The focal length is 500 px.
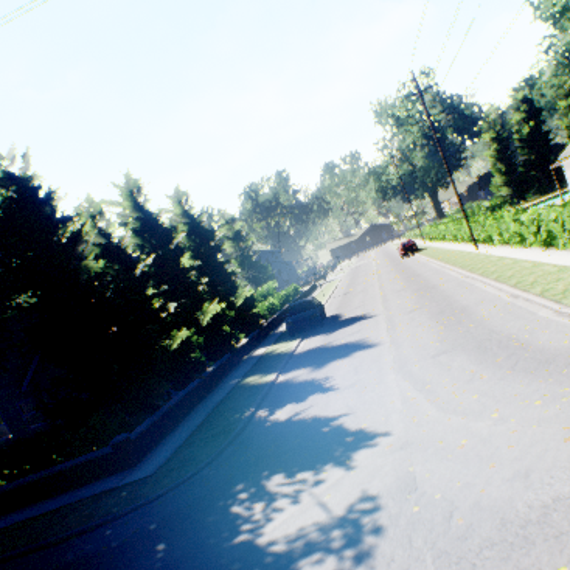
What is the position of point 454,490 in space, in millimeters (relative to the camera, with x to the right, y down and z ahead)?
(2265, 2753, 6321)

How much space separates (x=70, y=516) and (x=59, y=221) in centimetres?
969

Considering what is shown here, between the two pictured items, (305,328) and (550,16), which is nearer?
(305,328)

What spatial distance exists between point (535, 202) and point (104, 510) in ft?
185

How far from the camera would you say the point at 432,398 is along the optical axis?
9.84 metres

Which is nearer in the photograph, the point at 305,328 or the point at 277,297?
the point at 305,328

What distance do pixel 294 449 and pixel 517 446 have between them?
4881 mm

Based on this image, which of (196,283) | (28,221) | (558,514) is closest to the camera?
(558,514)

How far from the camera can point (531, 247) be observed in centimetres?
2335

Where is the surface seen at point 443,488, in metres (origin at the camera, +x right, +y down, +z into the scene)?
(2.17, 2.79, 6.47)

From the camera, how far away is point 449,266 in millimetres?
29258

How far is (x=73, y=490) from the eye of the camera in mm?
14269

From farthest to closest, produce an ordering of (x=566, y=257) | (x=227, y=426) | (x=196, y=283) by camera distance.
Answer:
(x=196, y=283) → (x=566, y=257) → (x=227, y=426)

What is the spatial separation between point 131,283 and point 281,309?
2028cm

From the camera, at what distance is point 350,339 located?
19973 mm

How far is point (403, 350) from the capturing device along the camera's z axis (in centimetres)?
1473

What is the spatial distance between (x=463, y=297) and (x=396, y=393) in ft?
30.2

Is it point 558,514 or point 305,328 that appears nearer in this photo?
point 558,514

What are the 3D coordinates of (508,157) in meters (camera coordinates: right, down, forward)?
(28.06, -15.65, 61.37)

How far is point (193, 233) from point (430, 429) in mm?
25261

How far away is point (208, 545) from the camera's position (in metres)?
7.68

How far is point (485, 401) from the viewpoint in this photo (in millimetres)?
8617

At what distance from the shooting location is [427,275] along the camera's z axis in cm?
3007
